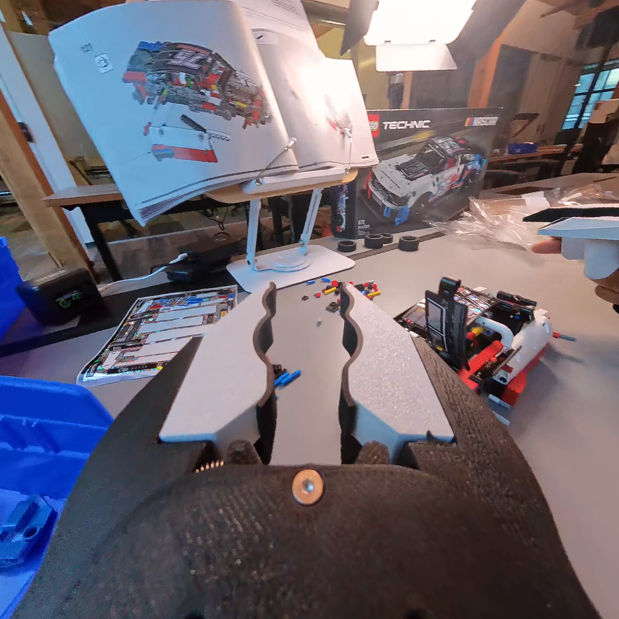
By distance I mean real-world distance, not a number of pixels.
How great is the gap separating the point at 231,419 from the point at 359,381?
1.46 inches

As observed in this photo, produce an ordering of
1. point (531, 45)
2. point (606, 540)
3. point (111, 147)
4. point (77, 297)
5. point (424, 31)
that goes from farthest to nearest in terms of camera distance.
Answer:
point (531, 45) > point (424, 31) > point (77, 297) > point (111, 147) > point (606, 540)

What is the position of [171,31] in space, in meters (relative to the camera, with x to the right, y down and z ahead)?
(-0.154, -0.309, 0.288)

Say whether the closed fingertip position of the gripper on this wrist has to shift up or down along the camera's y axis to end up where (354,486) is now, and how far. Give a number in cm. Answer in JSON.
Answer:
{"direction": "down", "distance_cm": 4.9}

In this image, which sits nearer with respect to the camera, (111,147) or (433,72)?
(111,147)

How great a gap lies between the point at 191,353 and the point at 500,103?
21.161 ft

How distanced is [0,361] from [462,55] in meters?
0.965

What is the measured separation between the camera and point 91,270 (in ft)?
6.881

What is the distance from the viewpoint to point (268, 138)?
0.350 meters

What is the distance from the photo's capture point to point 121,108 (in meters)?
0.288

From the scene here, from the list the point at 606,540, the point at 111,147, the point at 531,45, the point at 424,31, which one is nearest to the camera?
the point at 606,540

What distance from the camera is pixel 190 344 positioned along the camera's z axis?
9.0 centimetres

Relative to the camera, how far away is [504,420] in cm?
21.4

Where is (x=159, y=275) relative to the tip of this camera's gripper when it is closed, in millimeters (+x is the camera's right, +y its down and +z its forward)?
(-295, -52, 356)

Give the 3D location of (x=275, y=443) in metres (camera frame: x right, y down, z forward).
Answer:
(-0.027, 0.107, 0.208)

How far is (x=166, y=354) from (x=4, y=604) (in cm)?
19.7

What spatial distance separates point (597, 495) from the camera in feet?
0.554

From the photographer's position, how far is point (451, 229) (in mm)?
643

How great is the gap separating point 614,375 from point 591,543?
0.182 metres

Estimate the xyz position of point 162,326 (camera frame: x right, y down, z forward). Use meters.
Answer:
(-0.201, 0.023, 0.356)

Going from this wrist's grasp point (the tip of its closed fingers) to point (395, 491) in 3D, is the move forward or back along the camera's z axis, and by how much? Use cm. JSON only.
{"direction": "back", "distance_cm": 10.3}

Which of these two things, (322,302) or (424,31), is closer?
(322,302)

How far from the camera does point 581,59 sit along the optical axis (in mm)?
4713

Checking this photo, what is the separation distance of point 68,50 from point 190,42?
0.125 metres

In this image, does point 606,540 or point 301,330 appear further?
point 301,330

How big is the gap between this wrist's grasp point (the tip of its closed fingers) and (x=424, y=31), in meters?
0.730

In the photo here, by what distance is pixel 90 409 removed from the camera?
132mm
